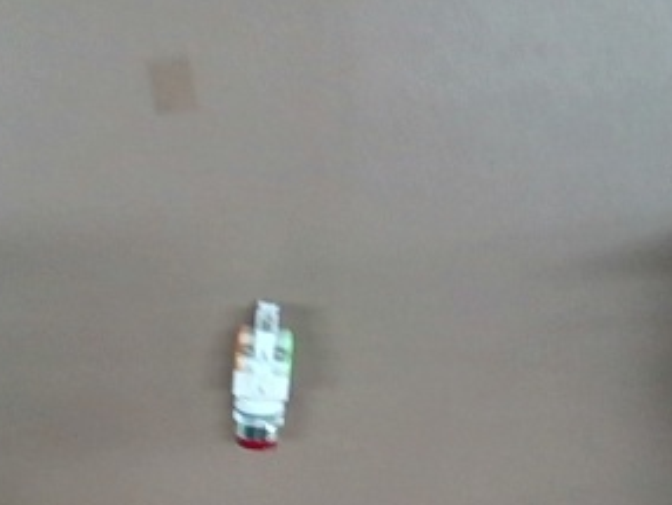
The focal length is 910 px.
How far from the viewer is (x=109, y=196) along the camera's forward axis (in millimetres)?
513

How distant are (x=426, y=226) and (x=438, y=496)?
0.17 meters

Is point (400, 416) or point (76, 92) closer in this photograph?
point (76, 92)

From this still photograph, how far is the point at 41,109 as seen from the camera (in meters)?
0.50

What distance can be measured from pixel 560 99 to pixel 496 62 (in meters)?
0.04

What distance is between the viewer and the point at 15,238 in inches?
20.21

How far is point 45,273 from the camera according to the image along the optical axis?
0.52m

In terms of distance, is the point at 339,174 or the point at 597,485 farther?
the point at 597,485

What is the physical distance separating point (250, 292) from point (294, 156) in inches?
3.20

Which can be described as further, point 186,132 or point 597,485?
point 597,485

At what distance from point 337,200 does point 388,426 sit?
13.8cm

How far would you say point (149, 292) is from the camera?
0.52 metres

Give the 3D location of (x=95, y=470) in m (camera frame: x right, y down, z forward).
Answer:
(-0.147, 0.133, 0.536)

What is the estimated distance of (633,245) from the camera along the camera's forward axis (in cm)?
53.3

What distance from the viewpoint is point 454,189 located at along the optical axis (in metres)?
0.52

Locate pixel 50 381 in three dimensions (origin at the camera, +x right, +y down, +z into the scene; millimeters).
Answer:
(-170, 77, 526)

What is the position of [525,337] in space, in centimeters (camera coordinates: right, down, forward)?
(11.0, 5.0, 53.8)

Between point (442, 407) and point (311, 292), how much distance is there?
0.345 feet

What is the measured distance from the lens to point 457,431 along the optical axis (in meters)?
0.54

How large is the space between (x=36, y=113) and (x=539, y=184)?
0.929ft

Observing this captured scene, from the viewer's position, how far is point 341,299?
20.82 inches
